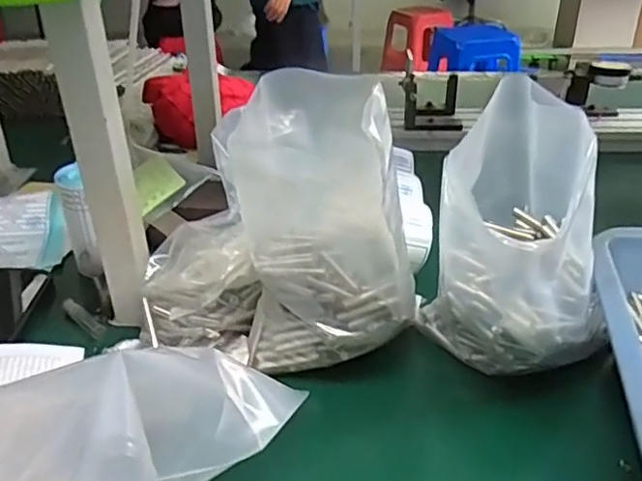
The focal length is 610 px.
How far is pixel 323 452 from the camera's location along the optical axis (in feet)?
1.65

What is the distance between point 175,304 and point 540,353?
0.947 ft

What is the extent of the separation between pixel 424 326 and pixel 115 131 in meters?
0.29

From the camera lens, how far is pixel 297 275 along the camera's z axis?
0.44 m

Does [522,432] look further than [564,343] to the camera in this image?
Yes

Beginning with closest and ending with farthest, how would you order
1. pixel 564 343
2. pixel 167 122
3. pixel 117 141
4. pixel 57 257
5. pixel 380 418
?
1. pixel 564 343
2. pixel 117 141
3. pixel 380 418
4. pixel 57 257
5. pixel 167 122

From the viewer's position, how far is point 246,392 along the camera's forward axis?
386 millimetres

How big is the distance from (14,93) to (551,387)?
979 mm

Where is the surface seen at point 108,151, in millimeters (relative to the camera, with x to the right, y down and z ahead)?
(-162, -68, 467)

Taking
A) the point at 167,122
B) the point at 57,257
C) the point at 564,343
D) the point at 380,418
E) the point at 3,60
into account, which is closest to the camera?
the point at 564,343

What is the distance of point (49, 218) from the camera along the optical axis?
2.236 feet

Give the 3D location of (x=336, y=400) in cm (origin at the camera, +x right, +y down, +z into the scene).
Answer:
(1.3, 13.3, 51.1)

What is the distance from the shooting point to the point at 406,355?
0.52 metres

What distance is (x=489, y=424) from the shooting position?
507 mm

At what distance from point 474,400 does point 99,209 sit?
34.5cm

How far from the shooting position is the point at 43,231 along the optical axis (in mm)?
677

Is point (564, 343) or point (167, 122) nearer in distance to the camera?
point (564, 343)

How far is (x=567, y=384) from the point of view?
0.49 metres

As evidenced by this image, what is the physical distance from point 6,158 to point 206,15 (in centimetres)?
39.1

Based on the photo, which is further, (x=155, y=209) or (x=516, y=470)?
(x=155, y=209)

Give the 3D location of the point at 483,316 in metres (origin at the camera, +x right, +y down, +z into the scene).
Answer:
(0.114, 0.053, 0.430)

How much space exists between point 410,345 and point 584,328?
14.5 centimetres

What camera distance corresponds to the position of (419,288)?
0.58 m
